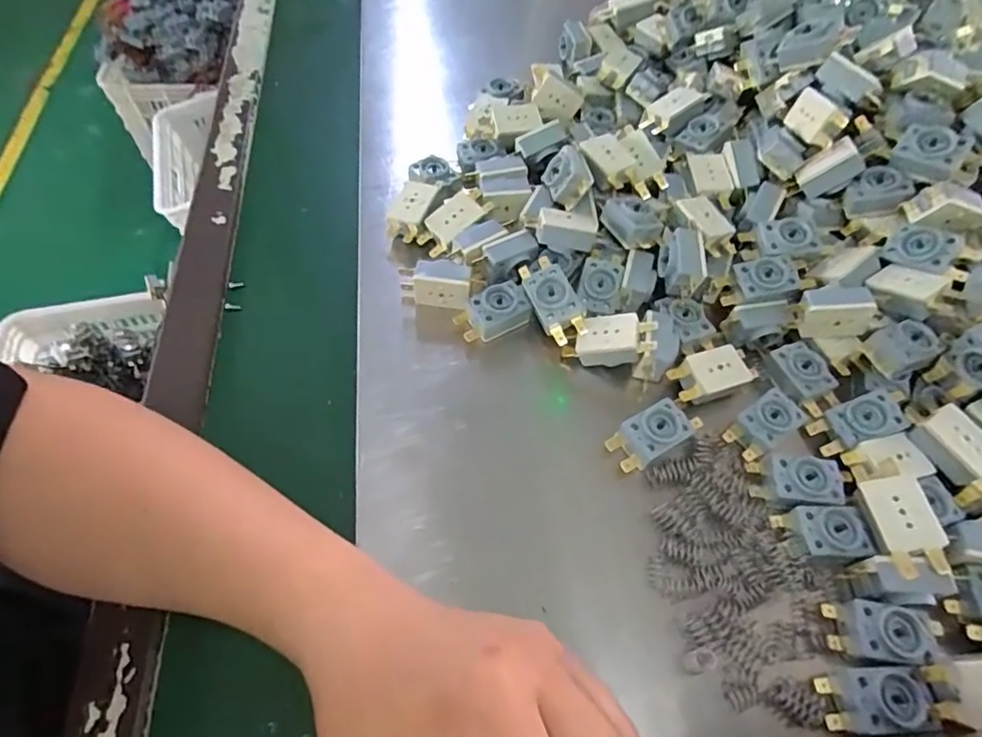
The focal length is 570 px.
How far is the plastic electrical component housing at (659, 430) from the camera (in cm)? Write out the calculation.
Endpoints: (621, 471), (700, 418)
Actual span ≈ 5.5 cm
Span in pixels = √((700 - 621)² + (471 - 418)²) = 95 px
Distance = focal length × actual span / span in pixels = 570 × 5.5 / 95 = 33.0 cm
